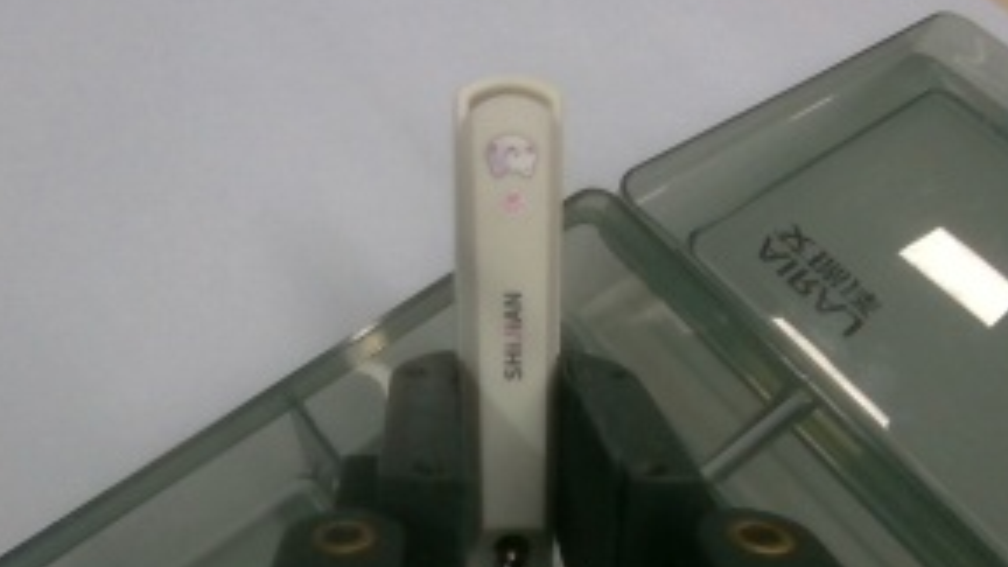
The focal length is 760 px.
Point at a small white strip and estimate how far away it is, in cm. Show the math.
Pixel: (939, 253)
Endpoints: (921, 239), (1007, 311)
Size in the image = √((1007 − 921)² + (311 − 239)²) = 112 px
Actual size ≈ 2.4 cm
Distance = focal length × actual size ÷ size in the image = 760 × 2.4 ÷ 112 = 16.3 cm
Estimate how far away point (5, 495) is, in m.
0.149
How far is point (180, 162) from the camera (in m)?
0.186
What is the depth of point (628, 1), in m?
0.215
